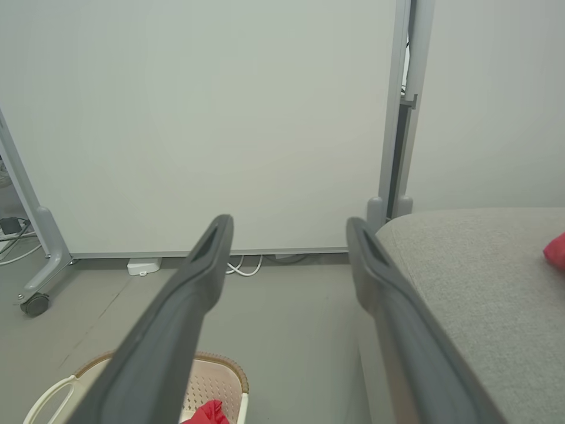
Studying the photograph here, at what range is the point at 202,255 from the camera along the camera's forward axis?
0.290ft

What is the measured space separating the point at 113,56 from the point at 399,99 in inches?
26.37

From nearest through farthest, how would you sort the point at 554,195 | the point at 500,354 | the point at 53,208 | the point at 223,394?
the point at 500,354 → the point at 223,394 → the point at 554,195 → the point at 53,208

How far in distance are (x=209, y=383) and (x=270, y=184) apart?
0.48 metres

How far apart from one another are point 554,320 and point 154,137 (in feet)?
2.67

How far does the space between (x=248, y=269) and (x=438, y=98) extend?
0.71m

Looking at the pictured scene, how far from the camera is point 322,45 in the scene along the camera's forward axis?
24.58 inches

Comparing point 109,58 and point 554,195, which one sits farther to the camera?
point 554,195

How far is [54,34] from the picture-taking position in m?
0.64

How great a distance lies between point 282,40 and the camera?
0.62 meters

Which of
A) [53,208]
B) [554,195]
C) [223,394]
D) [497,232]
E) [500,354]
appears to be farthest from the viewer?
[53,208]

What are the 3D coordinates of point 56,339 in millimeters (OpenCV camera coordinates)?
(-574, 325, 731)

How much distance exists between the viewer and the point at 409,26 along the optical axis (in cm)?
60.3

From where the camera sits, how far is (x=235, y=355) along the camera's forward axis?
2.175 feet

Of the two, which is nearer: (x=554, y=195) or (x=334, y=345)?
(x=334, y=345)

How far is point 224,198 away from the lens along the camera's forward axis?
2.670 feet

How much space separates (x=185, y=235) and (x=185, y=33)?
532 mm

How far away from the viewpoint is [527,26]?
572 mm

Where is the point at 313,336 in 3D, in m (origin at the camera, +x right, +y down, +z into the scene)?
(0.076, 0.301, 0.695)

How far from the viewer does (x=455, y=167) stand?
73.5 cm

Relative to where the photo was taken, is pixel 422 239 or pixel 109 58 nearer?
pixel 422 239

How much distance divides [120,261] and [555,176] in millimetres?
1353

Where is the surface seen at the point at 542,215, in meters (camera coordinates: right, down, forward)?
(0.405, 0.005, 0.424)
